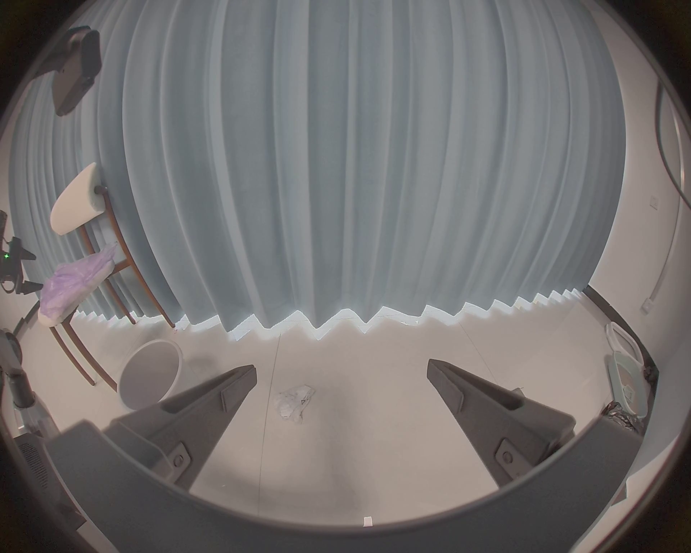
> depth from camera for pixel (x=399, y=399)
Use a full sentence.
The camera sees pixel (x=399, y=399) at a depth of 50.8cm.
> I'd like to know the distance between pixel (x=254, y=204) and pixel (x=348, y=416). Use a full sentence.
Pixel (x=254, y=204) and pixel (x=348, y=416) are 66.7cm apart.
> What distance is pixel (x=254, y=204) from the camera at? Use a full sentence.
In camera coordinates, pixel (x=254, y=204) has a depth of 47.7cm.
